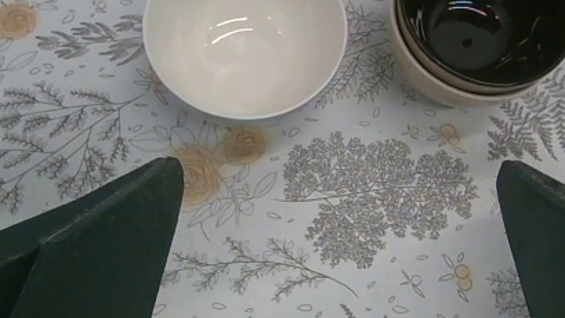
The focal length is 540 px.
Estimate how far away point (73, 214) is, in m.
0.100
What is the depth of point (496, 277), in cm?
35.5
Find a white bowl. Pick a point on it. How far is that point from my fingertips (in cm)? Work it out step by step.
Where the fingertips would meet: at (339, 173), depth ≈ 14.9 cm
White bowl: at (242, 18), depth ≈ 35.8 cm
Forward = object depth − fingertip depth = 35.8 − 14.9 = 20.9 cm
Right of the fingertips ≈ -6.6 cm
Down from the fingertips ≈ -7.6 cm
Total distance = √(forward² + right² + down²) = √(20.9² + (-6.6)² + (-7.6)²) = 23.2 cm
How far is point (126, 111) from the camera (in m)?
0.352
